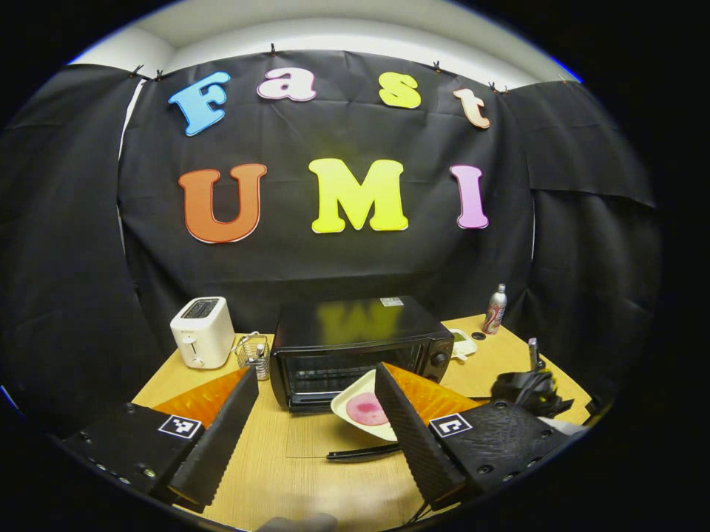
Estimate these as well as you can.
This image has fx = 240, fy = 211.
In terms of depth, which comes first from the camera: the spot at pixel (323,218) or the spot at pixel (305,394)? the spot at pixel (305,394)
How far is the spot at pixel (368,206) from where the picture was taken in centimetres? approximately 76.1 cm
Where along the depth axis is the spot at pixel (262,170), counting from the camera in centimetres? approximately 65.3 cm
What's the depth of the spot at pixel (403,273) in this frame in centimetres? approximately 81.3 cm
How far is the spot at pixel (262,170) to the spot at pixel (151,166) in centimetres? approximately 41.8 cm
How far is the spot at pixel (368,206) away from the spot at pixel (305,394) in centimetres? approximately 64.4 cm
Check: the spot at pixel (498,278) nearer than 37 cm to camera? no
